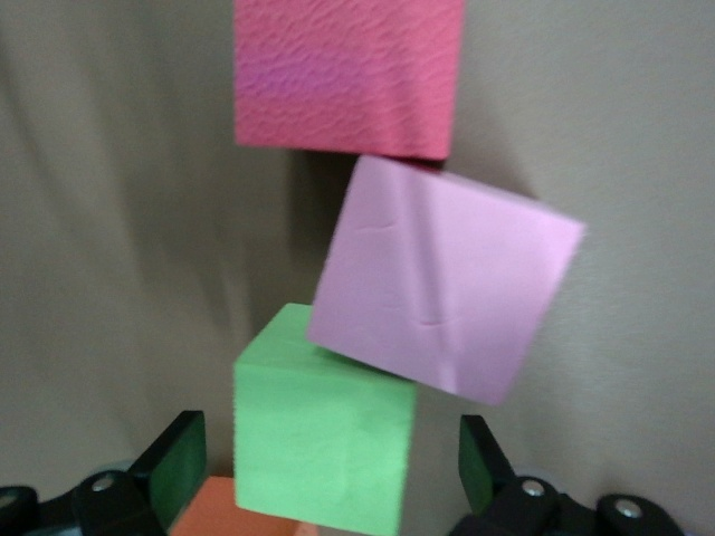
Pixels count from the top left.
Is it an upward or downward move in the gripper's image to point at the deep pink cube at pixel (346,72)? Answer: up
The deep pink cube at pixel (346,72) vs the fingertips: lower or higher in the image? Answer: higher
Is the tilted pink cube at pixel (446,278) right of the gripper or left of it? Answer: right
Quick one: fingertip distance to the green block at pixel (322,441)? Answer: approximately 21 millimetres
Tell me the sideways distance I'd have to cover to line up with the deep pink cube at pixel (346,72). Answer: right 7 millimetres
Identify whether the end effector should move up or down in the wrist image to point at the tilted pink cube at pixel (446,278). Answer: up
